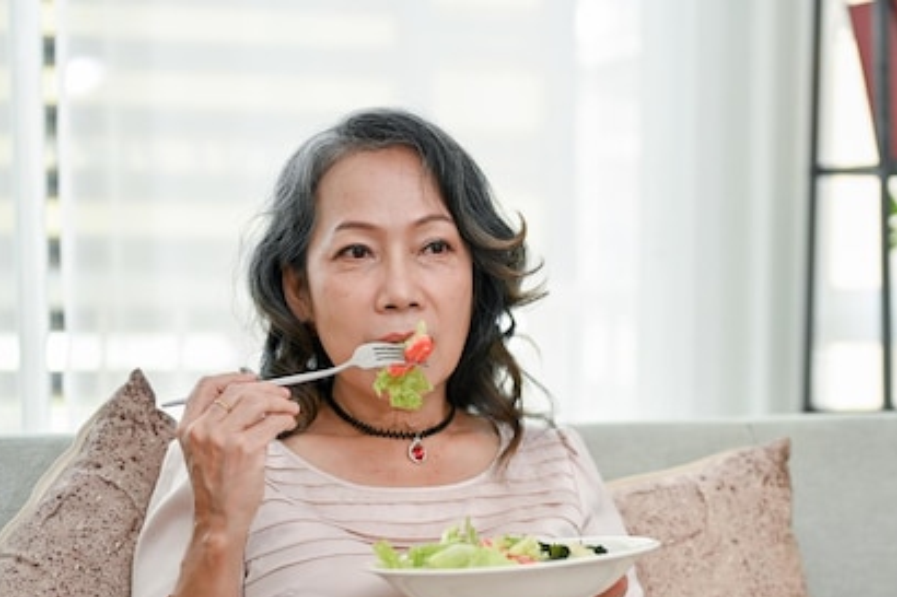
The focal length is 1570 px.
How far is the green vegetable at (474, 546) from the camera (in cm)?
152.7
